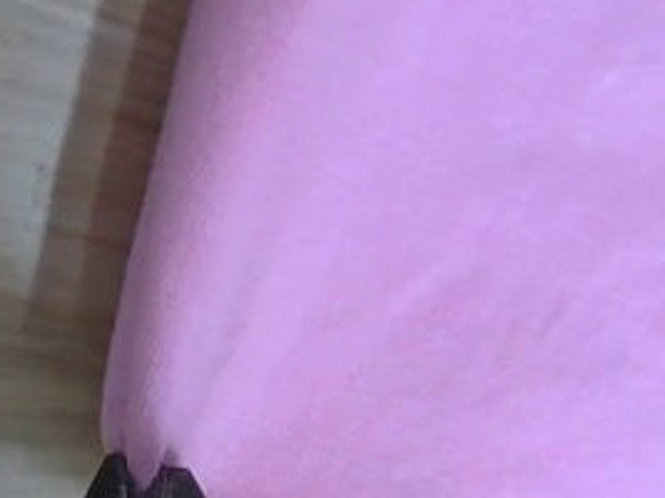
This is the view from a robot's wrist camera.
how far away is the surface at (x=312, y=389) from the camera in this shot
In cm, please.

16.3

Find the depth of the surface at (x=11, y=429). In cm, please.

14.1

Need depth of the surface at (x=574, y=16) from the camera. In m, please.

0.161

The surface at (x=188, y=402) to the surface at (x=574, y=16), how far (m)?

0.083

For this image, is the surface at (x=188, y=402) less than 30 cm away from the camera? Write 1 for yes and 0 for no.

1

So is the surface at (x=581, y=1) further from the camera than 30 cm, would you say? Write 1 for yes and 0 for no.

0

